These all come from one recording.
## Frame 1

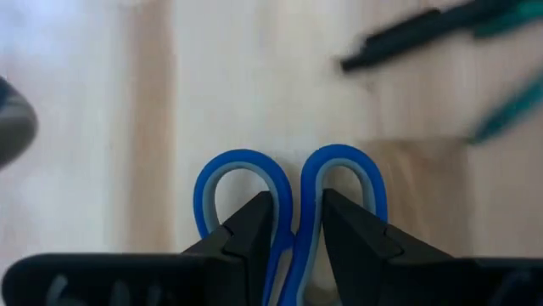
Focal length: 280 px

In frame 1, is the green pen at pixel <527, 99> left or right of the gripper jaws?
right
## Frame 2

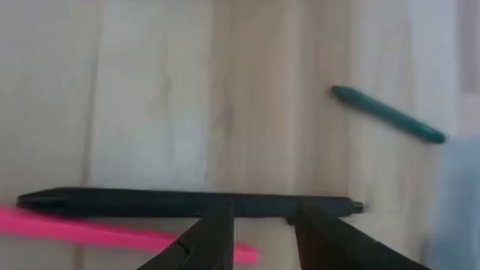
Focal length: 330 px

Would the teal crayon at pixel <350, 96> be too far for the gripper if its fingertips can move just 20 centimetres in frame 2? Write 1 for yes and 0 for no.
0
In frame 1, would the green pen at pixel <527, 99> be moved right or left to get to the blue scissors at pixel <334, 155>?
left
